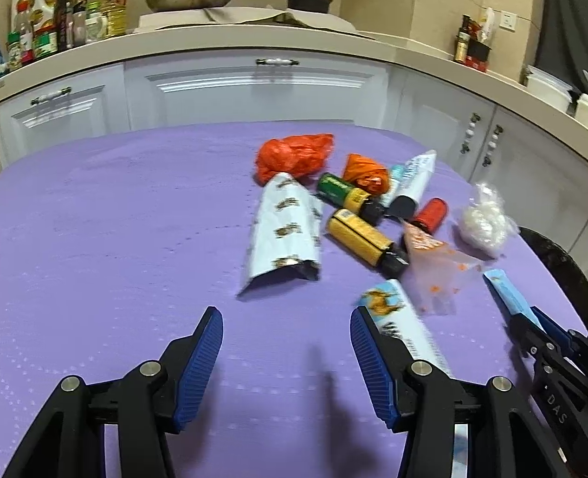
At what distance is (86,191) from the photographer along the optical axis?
255mm

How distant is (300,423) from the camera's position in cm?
12.2

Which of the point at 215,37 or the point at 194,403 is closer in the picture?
the point at 194,403

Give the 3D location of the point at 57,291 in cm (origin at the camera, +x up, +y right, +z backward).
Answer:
(-3.8, -17.4, -15.6)

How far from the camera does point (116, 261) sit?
188 millimetres

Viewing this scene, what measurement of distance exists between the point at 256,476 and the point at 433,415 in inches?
3.67

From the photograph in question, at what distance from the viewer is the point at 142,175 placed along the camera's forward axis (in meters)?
0.29

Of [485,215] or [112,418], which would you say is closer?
[112,418]

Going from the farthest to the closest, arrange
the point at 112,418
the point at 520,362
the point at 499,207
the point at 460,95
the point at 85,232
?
the point at 460,95
the point at 499,207
the point at 85,232
the point at 520,362
the point at 112,418

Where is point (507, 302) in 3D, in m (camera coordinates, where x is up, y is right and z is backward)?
(-0.051, 0.174, -0.182)

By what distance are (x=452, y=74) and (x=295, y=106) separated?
0.46m

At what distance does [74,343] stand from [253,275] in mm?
126

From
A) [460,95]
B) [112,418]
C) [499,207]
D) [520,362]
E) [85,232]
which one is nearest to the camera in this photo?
[112,418]

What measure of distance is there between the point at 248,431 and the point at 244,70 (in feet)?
2.48

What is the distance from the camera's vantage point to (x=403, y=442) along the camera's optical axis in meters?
0.12

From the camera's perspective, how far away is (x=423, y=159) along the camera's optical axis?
0.30 metres

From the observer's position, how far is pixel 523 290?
0.20 metres

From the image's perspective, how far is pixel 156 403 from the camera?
0.06 meters

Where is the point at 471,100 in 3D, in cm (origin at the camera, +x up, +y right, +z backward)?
(36.2, 46.6, -58.2)

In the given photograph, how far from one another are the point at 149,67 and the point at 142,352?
0.67 meters

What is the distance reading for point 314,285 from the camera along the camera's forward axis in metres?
0.19

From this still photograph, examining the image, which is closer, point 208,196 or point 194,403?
point 194,403

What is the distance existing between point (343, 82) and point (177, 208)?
742mm
